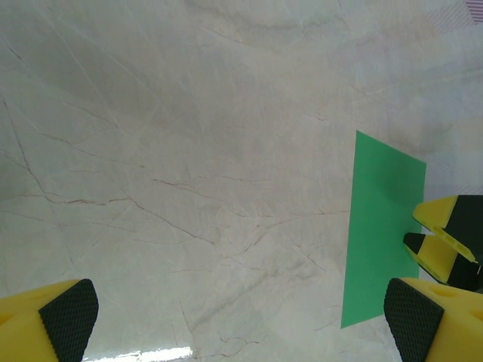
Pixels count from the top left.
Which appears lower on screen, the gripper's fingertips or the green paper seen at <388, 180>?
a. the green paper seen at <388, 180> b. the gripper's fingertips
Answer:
b
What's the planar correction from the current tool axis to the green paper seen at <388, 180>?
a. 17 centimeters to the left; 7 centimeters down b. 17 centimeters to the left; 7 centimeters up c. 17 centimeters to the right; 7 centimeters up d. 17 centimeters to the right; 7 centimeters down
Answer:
d
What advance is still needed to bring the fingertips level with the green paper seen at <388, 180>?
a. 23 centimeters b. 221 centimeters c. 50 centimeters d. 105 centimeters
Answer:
a
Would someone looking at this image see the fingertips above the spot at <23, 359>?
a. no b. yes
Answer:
b
